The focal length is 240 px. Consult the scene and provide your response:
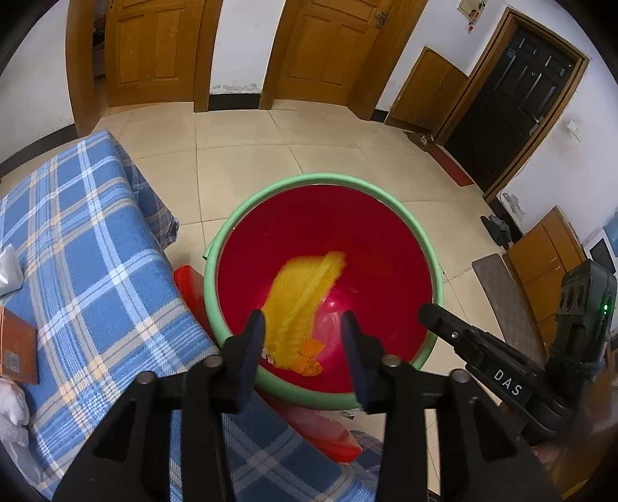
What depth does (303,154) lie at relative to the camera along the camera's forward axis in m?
1.214

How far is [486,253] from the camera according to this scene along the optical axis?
1.235 metres

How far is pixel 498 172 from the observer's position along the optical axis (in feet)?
5.289

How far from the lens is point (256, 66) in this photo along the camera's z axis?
3.671 feet

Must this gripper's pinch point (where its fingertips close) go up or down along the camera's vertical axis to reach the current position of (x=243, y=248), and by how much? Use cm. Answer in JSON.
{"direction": "up", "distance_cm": 4.3}

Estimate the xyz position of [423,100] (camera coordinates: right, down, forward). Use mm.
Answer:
(1091, -1444, 1677)

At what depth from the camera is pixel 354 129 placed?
158.9cm

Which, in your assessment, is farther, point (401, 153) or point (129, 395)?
point (401, 153)

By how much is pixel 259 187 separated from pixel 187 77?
3.686 ft

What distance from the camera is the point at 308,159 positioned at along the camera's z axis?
1.198m

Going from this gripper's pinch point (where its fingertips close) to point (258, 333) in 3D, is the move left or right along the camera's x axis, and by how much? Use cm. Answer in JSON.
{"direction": "left", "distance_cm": 2.2}

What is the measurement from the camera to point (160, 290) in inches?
5.21

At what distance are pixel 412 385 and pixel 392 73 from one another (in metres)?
2.127

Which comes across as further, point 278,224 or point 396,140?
point 396,140

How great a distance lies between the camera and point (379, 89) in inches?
60.44

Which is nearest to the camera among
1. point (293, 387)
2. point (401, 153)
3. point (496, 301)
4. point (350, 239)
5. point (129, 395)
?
point (129, 395)

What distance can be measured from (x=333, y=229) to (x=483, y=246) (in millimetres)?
1480

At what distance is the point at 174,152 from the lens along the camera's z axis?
0.981 m

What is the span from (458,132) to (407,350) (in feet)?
8.763

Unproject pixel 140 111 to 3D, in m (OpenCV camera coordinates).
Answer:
(-1.171, -1.019, 1.133)

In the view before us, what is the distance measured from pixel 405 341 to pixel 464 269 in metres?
1.122

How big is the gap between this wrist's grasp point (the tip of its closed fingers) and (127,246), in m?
0.140

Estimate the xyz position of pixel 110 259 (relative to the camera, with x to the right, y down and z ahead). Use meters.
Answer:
(-0.143, 0.003, 0.130)

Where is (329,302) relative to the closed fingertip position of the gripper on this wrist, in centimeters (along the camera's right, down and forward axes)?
(4.4, 5.6, 31.8)

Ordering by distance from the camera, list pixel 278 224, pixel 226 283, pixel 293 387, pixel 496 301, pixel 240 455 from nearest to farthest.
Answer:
pixel 240 455, pixel 293 387, pixel 226 283, pixel 278 224, pixel 496 301

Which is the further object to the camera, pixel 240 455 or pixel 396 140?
pixel 396 140

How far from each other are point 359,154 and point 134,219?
1447 millimetres
